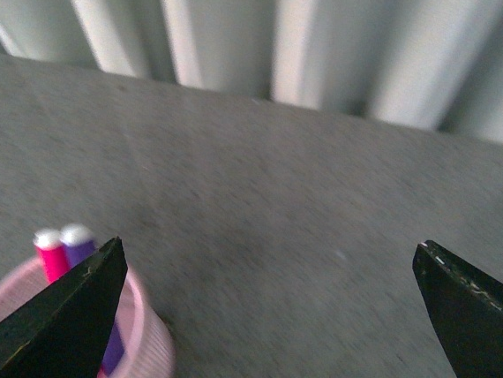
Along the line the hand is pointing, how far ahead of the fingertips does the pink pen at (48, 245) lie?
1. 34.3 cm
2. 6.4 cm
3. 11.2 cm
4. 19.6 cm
2
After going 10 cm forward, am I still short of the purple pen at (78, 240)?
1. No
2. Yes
1
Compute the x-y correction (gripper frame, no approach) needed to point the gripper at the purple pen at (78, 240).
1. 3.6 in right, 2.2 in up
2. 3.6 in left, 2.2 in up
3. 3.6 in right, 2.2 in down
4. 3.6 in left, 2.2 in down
4
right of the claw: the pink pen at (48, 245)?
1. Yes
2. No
2
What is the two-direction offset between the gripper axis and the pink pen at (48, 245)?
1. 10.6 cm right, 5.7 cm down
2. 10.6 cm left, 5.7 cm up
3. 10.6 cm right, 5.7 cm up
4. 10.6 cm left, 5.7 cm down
4
